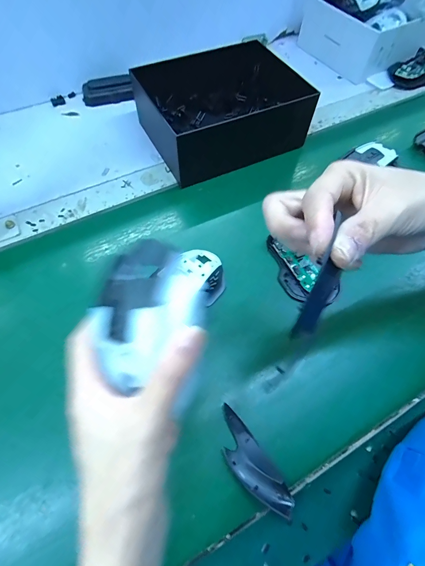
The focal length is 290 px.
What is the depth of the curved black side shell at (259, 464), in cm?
27.7
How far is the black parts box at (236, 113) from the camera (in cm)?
47.5
